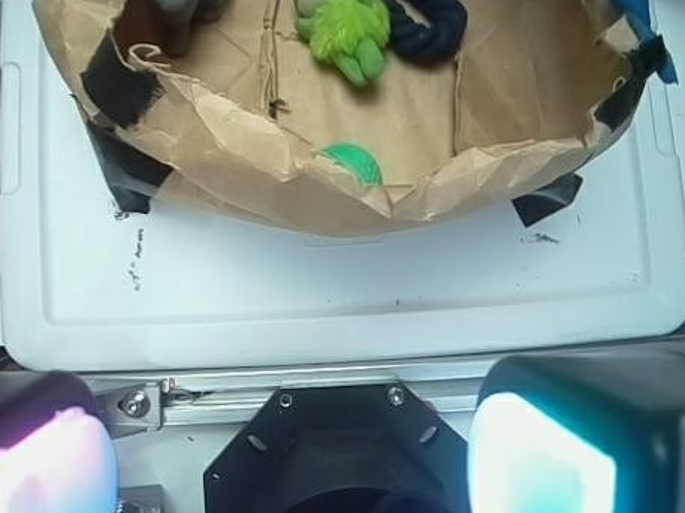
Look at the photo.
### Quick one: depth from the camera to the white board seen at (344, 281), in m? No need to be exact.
approx. 0.29 meters

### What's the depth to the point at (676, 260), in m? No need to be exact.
approx. 0.30 meters

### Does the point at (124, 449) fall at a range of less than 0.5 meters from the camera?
yes

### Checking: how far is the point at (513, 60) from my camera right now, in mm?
approx. 297 millimeters

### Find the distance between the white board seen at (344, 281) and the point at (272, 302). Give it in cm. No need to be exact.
approx. 4 centimeters

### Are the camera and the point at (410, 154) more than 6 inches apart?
yes

